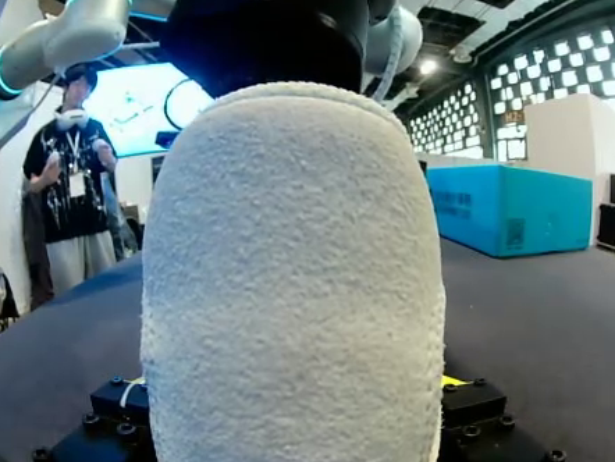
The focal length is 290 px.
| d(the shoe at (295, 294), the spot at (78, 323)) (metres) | 0.298 |
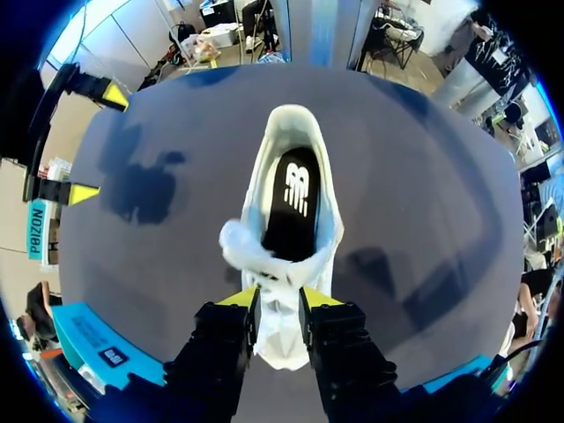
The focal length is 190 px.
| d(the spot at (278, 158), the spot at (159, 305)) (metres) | 0.298 |
